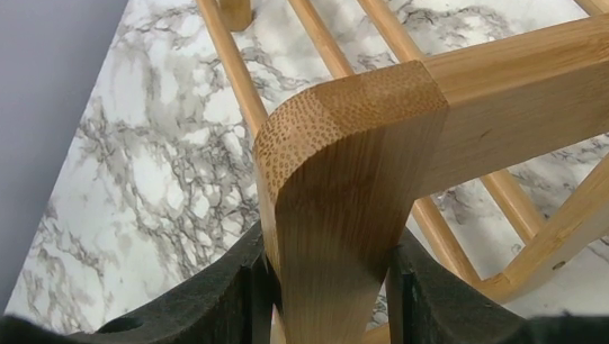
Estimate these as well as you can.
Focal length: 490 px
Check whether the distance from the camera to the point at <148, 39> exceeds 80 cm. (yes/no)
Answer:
No
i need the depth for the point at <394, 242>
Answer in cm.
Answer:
11.7
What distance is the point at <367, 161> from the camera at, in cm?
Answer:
8.3
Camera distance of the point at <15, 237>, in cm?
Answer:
71.3
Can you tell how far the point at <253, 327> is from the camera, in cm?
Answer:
10.4
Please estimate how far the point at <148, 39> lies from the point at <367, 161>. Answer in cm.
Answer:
57.4
